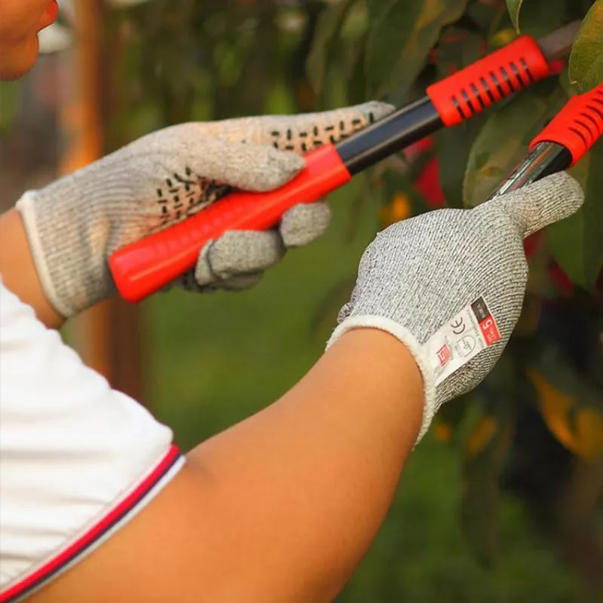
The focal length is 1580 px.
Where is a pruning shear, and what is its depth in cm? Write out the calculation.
Location: (338, 161)
Edges: (116, 282), (576, 29)
Size in pixels = sqrt((576 - 116)^2 + (282 - 29)^2) = 525 px
True size: about 31.1 cm
Distance from the camera = focal length * true size / size in pixels = 1580 * 31.1 / 525 = 93.6 cm
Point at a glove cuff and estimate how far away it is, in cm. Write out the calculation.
Location: (409, 346)
Edges: (362, 316), (436, 409)
Size in pixels = sqrt((436 - 362)^2 + (409 - 316)^2) = 119 px
True size: about 5.9 cm
Distance from the camera = focal length * true size / size in pixels = 1580 * 5.9 / 119 = 78.3 cm
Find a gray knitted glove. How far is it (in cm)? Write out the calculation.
Location: (176, 196)
Edges: (32, 250), (390, 108)
Size in pixels = sqrt((390 - 32)^2 + (250 - 108)^2) = 385 px
True size: about 24.5 cm
Distance from the camera = focal length * true size / size in pixels = 1580 * 24.5 / 385 = 100.5 cm
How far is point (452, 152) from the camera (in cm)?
95.7
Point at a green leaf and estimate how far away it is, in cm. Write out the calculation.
Location: (488, 466)
Edges: (480, 563), (504, 356)
Size in pixels = sqrt((504 - 480)^2 + (563 - 356)^2) = 208 px
True size: about 14.2 cm
Distance from the camera = focal length * true size / size in pixels = 1580 * 14.2 / 208 = 107.9 cm
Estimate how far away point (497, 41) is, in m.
0.907
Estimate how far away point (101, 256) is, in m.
1.021
